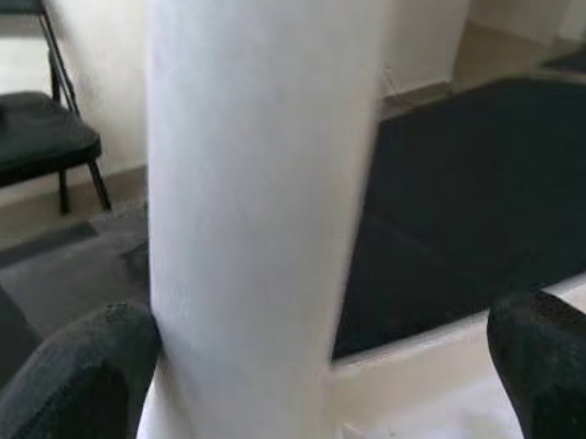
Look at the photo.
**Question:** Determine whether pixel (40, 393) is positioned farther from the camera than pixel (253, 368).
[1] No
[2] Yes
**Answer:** 1

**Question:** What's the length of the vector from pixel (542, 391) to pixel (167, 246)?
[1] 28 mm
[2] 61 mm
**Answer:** 2

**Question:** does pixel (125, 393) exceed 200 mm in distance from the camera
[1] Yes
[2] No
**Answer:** 2

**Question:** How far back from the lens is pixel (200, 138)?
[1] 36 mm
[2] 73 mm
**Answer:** 2

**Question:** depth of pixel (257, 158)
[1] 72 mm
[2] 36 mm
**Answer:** 1

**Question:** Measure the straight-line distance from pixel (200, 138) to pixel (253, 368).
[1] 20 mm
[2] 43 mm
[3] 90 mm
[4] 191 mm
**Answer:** 2

